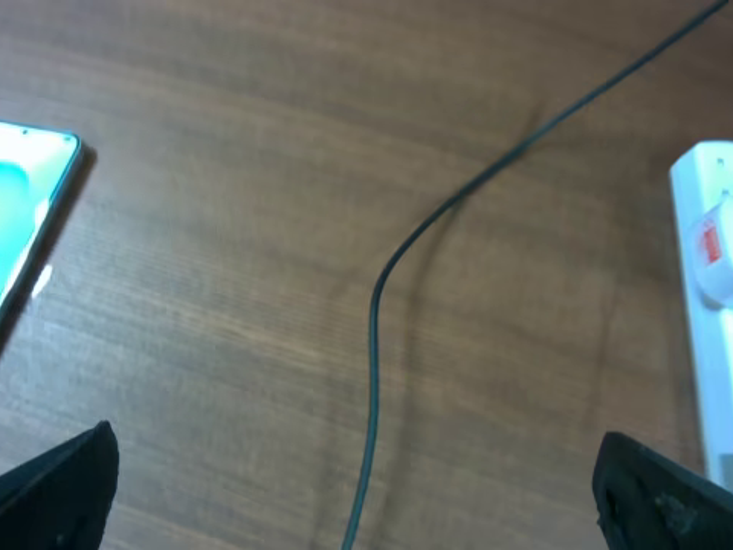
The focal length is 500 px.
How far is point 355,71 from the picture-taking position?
0.319 m

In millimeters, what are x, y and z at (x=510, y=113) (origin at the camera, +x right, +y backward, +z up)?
(91, -315, 102)

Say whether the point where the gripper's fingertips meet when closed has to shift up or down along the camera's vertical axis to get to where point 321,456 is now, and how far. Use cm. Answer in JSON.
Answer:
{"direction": "down", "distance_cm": 4.9}

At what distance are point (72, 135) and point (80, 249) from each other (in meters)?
0.068

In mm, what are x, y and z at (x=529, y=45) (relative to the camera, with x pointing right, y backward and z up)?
(111, -339, 157)

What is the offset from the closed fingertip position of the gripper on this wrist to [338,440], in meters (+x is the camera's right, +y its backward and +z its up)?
(-0.011, -0.137, -0.043)

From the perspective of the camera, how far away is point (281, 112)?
30.2 centimetres

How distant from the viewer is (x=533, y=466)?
233mm

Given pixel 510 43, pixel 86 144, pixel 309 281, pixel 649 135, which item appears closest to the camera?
pixel 309 281

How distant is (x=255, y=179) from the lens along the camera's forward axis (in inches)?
11.13

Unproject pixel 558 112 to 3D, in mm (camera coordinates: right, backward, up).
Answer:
(123, -318, 104)

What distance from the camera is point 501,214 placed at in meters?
0.285

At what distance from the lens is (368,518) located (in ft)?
0.721

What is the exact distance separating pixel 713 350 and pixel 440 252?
14.2cm

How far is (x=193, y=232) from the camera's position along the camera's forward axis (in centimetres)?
26.7

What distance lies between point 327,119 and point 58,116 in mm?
160

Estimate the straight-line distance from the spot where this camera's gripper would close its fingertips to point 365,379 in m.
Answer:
0.149

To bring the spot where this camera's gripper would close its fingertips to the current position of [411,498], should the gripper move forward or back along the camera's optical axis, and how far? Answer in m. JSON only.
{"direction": "forward", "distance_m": 0.129}

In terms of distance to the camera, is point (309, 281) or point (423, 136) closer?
point (309, 281)

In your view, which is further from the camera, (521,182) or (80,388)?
(521,182)

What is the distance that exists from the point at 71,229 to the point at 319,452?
0.581 feet

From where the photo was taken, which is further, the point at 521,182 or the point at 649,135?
the point at 649,135

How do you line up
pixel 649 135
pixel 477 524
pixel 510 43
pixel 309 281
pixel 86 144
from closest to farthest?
pixel 477 524
pixel 309 281
pixel 86 144
pixel 649 135
pixel 510 43

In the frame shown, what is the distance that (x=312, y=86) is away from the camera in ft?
1.022

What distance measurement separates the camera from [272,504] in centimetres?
21.9

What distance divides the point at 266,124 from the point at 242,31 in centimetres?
7.9

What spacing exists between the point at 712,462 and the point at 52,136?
1.246 feet
